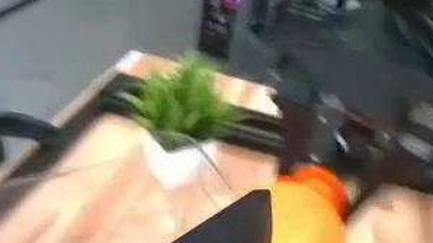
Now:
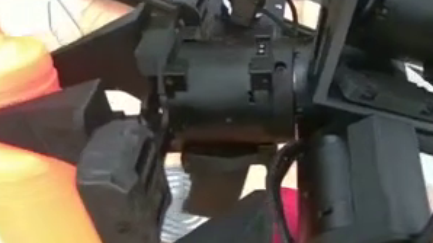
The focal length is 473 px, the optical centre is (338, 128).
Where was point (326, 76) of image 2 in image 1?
out of view
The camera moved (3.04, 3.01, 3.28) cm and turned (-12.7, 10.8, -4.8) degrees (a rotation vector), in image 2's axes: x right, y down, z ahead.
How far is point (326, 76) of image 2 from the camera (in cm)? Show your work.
Match in image 1: out of view, so can't triangulate
Depth ≈ 18.5 cm
